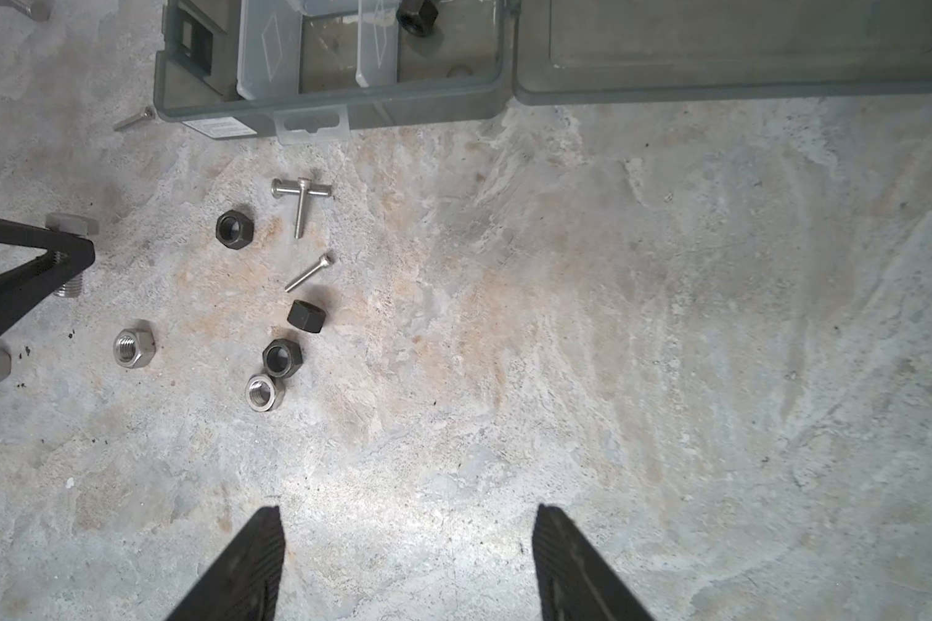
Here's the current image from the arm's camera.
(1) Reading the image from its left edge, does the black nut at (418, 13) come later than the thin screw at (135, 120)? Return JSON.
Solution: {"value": "yes"}
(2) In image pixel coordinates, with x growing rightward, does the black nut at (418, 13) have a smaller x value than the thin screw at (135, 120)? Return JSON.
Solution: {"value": "no"}
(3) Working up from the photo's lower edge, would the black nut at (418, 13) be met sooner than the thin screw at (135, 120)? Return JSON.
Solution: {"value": "no"}
